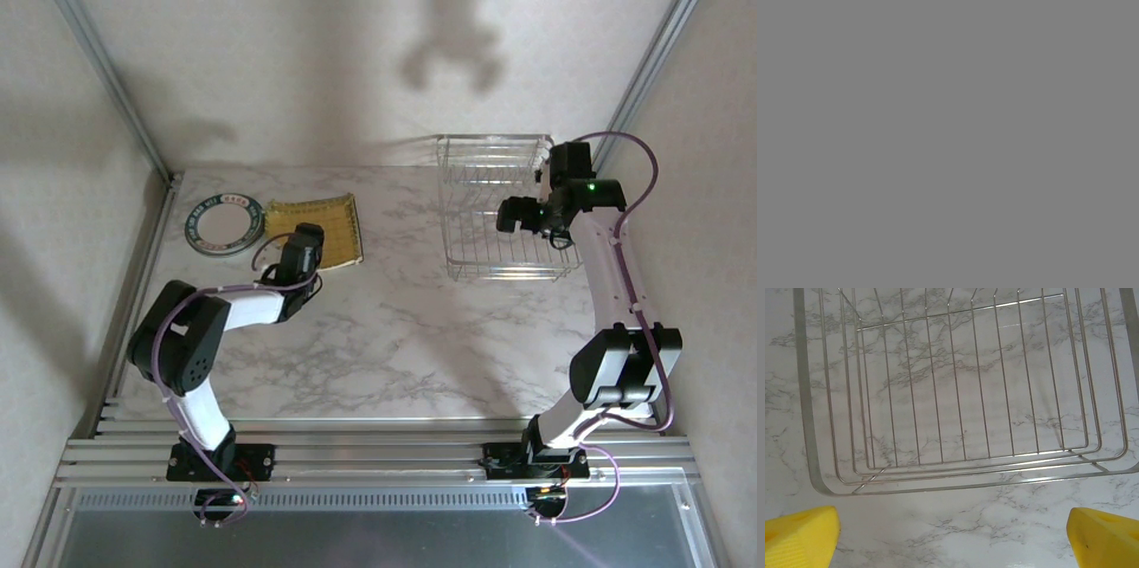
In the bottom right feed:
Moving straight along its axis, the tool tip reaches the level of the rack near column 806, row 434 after 13.3cm.
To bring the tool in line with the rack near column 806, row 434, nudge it left.
